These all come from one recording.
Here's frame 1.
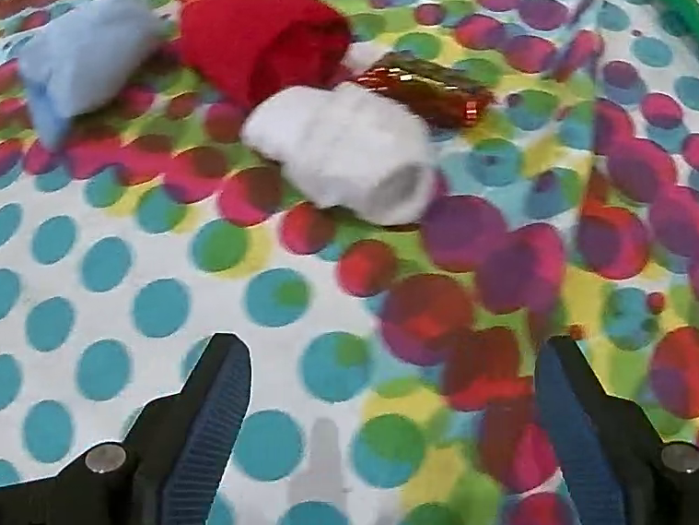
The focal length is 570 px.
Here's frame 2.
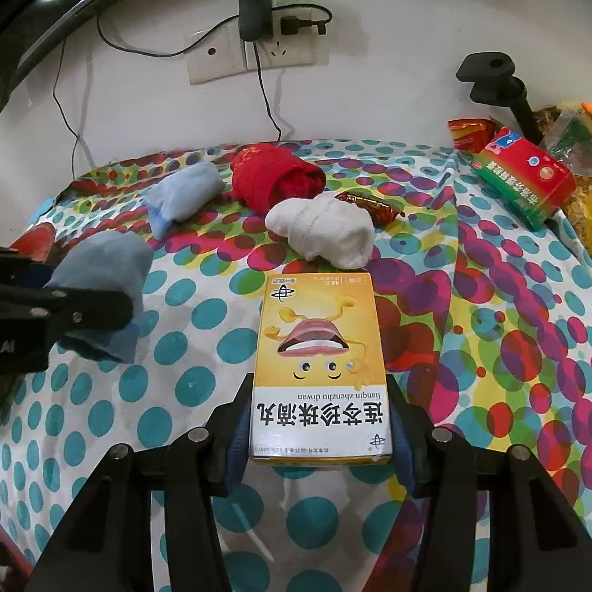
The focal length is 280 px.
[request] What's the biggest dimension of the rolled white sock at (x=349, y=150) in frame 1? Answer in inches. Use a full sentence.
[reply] The longest visible dimension of the rolled white sock at (x=349, y=150) in frame 1 is 2.7 inches.
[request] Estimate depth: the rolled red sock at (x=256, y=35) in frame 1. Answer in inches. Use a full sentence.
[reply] The distance from the camera to the rolled red sock at (x=256, y=35) in frame 1 is 8.0 inches.
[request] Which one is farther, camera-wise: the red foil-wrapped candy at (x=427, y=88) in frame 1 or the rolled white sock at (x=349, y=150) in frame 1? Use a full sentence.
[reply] Given the red foil-wrapped candy at (x=427, y=88) in frame 1 and the rolled white sock at (x=349, y=150) in frame 1, the farther one from the lens is the red foil-wrapped candy.
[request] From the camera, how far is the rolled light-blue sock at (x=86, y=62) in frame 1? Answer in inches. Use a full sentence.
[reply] Along the camera's viewing axis, the rolled light-blue sock at (x=86, y=62) in frame 1 is 8.7 inches out.
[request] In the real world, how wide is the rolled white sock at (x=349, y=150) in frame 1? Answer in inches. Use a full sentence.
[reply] The rolled white sock at (x=349, y=150) in frame 1 has a width of 1.7 inches.
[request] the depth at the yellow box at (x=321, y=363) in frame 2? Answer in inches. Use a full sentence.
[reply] The estimated depth of the yellow box at (x=321, y=363) in frame 2 from the camera is 4.1 inches.
